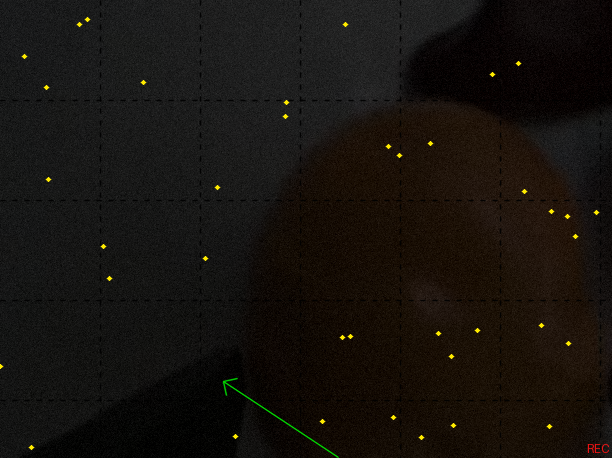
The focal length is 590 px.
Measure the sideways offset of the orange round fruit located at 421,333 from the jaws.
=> 3 mm to the left.
